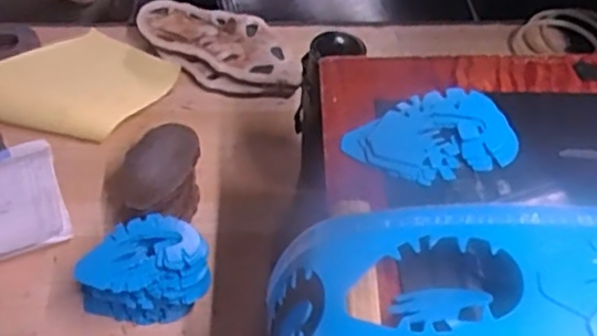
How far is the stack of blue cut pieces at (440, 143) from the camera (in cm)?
62.2
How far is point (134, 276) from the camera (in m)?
0.739
